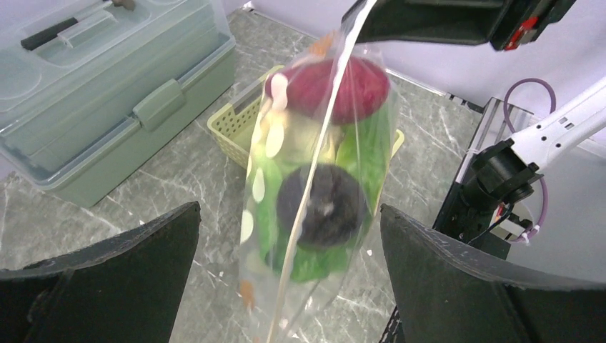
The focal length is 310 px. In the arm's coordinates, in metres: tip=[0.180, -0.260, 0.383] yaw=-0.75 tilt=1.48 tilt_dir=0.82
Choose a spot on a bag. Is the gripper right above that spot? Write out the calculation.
Bag: at (331, 189)
Where the gripper would land: (287, 324)
Offset right in the image ≈ 0.025 m
Offset up in the image ≈ 0.032 m
Image right, in the arm's axes = (cos(yaw), sin(yaw)) = (cos(-0.75), sin(-0.75)) = (0.732, -0.682)
Image up, in the arm's axes = (-sin(yaw), cos(yaw)) = (0.682, 0.732)
Move = offset right × image right + offset up × image up = 0.025 × (0.732, -0.682) + 0.032 × (0.682, 0.732) = (0.040, 0.006) m
New position = tip + move = (0.180, -0.260) + (0.040, 0.006) = (0.220, -0.254) m
Distance to move = √(0.040² + 0.006²) = 0.040 m
Lined up (within 0.02 m)? 0.040 ≥ 0.02, so no
